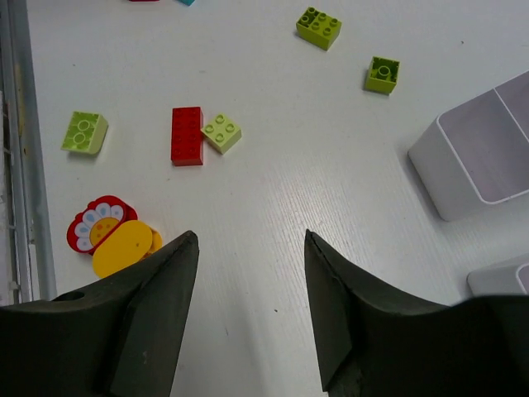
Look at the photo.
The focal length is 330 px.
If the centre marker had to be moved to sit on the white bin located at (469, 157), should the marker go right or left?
Right.
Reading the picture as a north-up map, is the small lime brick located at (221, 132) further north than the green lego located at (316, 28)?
No.
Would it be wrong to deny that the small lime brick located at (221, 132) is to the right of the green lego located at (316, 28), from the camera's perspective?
No.
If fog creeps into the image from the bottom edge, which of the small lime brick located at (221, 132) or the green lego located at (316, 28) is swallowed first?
The small lime brick.
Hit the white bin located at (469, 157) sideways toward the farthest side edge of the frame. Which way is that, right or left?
Left.
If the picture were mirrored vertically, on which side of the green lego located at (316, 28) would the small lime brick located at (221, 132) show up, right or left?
Left.
